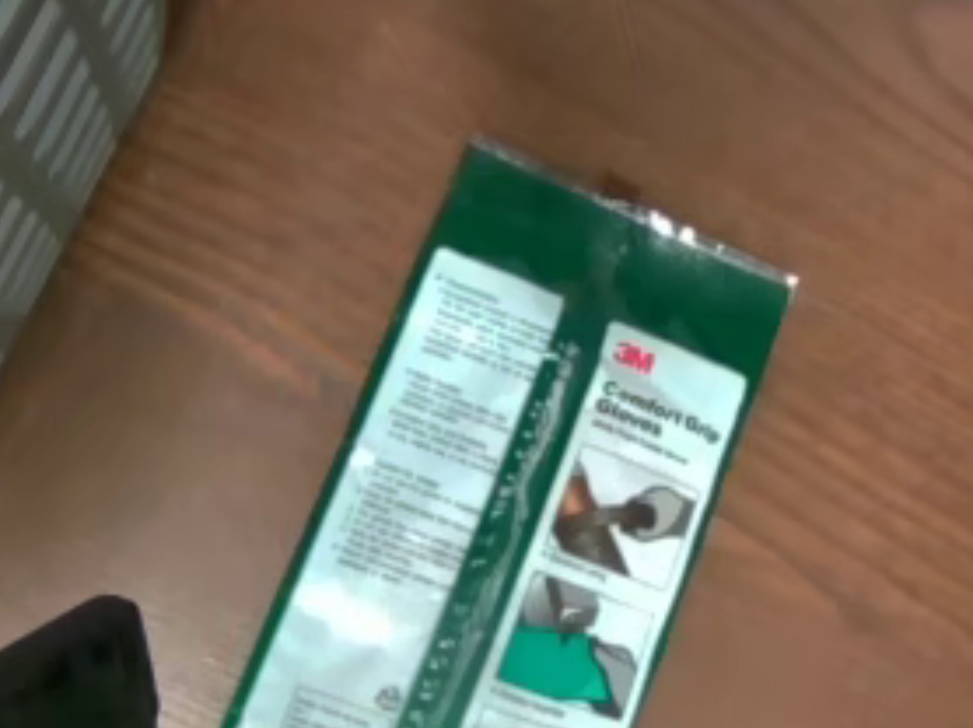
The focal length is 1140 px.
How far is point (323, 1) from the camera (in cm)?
43.6
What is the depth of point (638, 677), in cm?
41.3
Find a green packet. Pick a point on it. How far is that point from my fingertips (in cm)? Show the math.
Where the fingertips would meet: pixel (606, 658), depth ≈ 9.5 cm
Green packet: pixel (460, 645), depth ≈ 39.6 cm
Ahead = object depth - fingertip depth = 39.6 - 9.5 = 30.1 cm
Right of the fingertips ≈ -5.4 cm
Down from the fingertips ≈ 10.2 cm
Straight-line distance = sqrt(ahead^2 + right^2 + down^2) = sqrt(30.1^2 + (-5.4)^2 + 10.2^2) = 32.2 cm
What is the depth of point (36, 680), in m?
0.078
